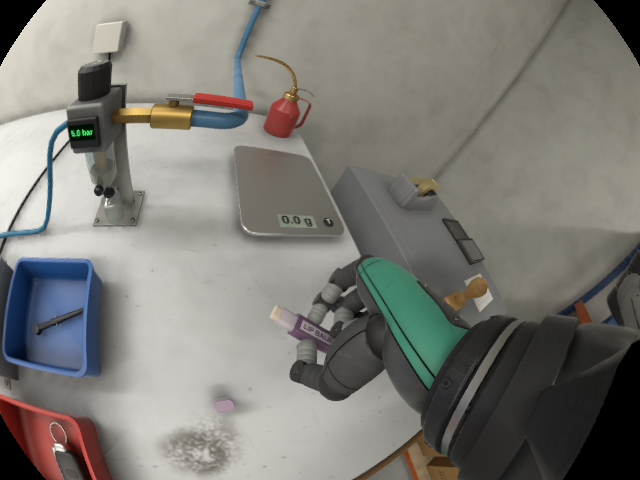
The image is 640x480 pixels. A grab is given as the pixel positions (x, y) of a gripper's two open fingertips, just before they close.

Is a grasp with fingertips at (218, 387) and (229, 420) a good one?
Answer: Yes

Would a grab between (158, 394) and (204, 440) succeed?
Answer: No

